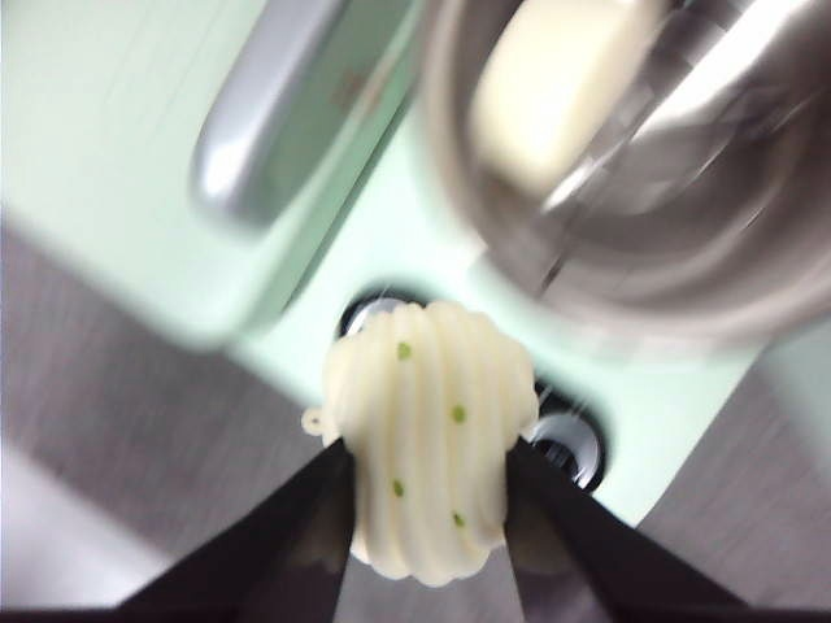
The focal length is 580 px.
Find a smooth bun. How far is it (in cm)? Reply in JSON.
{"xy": [557, 86], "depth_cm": 17.9}
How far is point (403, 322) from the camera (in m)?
0.12
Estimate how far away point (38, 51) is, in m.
0.24
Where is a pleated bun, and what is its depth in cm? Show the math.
Position in the image: (429, 440)
Opposite edges: (378, 573), (450, 303)
Span in the image = √((450 − 378)² + (573 − 303)²) = 279 px
True span ≈ 5.7 cm
Depth = focal length × true span ÷ span in the image = 580 × 5.7 ÷ 279 = 11.8 cm
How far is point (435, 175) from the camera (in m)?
0.17
